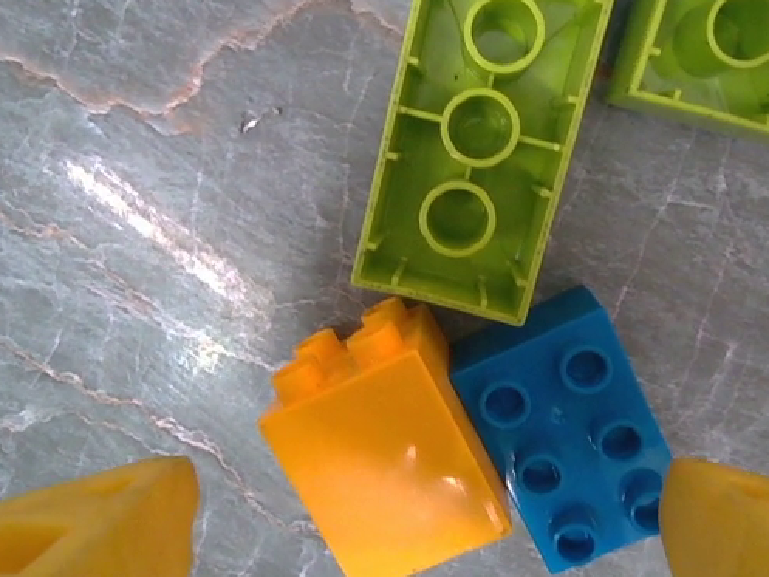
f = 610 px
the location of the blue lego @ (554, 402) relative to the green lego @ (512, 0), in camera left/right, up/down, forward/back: 10 mm right, 69 mm down and 15 mm forward
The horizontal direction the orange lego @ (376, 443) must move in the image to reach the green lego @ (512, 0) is right.
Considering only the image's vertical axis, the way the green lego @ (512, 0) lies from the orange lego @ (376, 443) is up.
